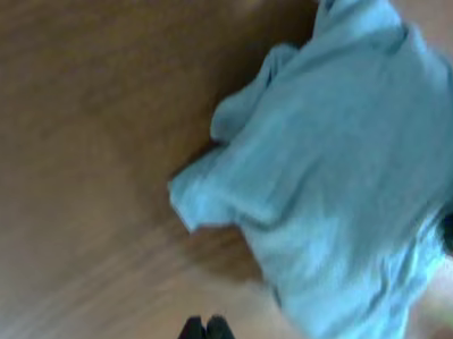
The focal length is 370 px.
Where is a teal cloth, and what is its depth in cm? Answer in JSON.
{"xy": [363, 147], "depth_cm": 19.7}
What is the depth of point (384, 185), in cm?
20.0
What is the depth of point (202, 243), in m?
0.235
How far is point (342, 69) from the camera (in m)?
0.189
